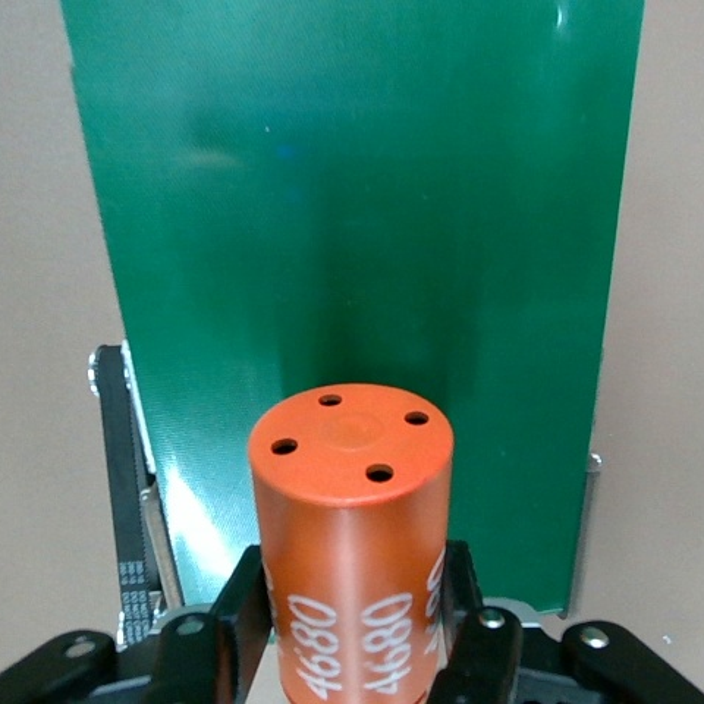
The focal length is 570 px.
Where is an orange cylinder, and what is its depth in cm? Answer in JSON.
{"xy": [351, 458], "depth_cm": 11.7}
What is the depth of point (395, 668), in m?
0.130
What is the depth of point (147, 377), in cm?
17.4
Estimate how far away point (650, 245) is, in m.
0.249
